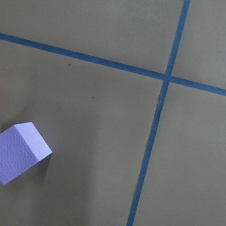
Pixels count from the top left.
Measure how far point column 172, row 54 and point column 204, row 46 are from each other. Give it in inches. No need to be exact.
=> I'd say 2 in.
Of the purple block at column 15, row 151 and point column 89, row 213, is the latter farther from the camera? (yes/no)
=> Yes.
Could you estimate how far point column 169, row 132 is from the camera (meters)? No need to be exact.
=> Approximately 0.35 m.
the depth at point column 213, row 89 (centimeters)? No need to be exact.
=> Around 35 cm.
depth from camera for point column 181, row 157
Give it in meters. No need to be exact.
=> Roughly 0.35 m.
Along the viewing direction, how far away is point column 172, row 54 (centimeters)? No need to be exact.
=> Maybe 35 cm.
